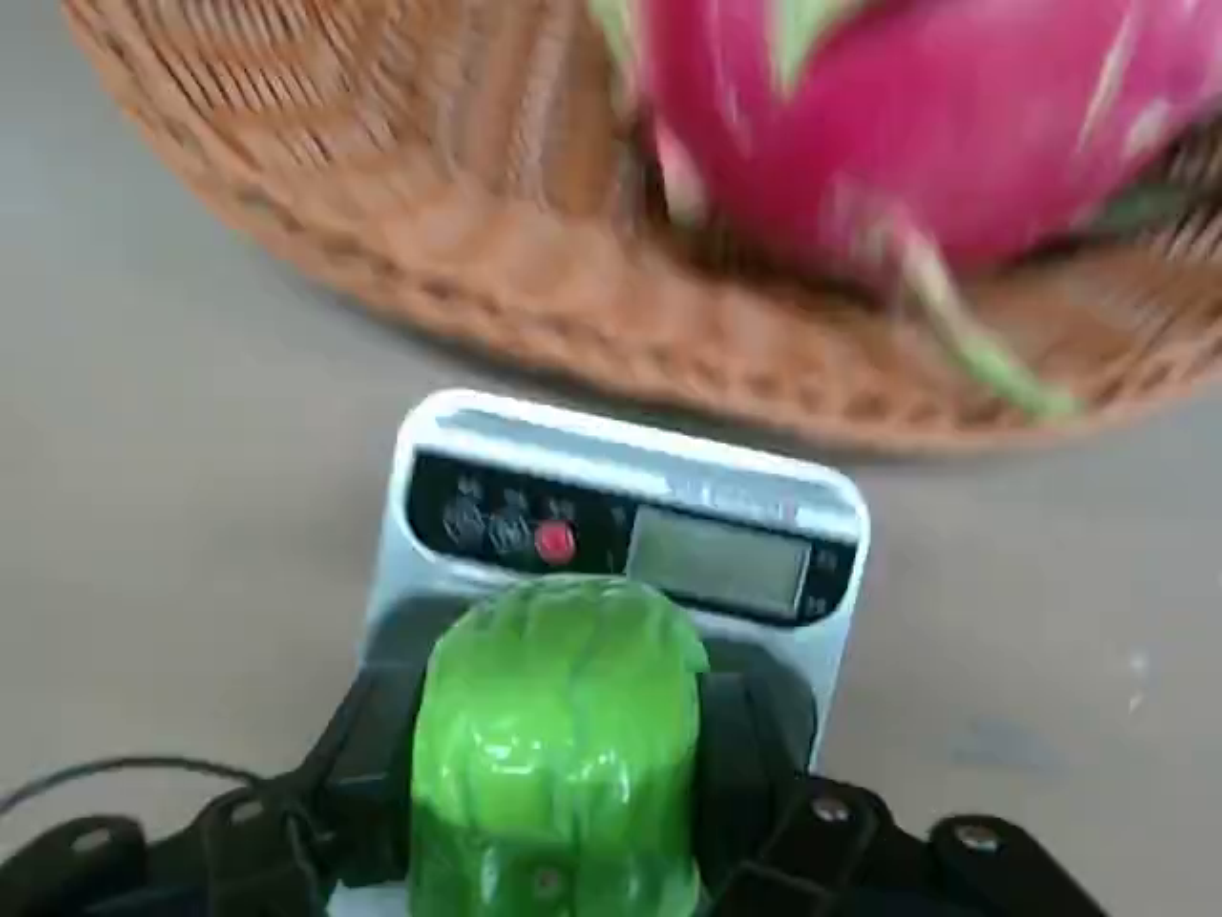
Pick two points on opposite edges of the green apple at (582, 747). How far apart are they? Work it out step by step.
Real size ≈ 4.3 cm
Edges: (414, 744), (698, 750)
Apparent size = √((698 - 414)² + (750 - 744)²) = 284 px
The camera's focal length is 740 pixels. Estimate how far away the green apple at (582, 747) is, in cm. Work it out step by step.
Distance = focal length · real size / apparent size = 740 · 4.3 / 284 = 11.2 cm
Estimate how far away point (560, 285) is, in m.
0.188
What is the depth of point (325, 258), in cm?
17.9
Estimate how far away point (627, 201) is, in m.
0.227
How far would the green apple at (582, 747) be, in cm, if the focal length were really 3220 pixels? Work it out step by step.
Distance = focal length · real size / apparent size = 3220 · 4.3 / 284 = 48.8 cm
